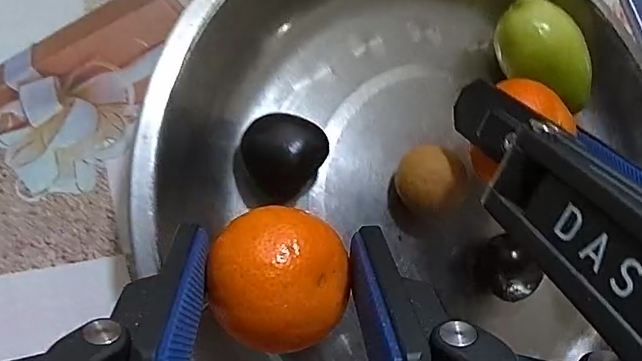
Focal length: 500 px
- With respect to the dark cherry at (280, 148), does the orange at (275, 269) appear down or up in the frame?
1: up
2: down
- 2
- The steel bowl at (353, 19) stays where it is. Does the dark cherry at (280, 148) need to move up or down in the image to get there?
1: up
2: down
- 1
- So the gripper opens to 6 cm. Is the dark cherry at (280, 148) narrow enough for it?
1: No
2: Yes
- 2
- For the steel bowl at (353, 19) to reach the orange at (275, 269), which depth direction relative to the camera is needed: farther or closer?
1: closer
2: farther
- 1
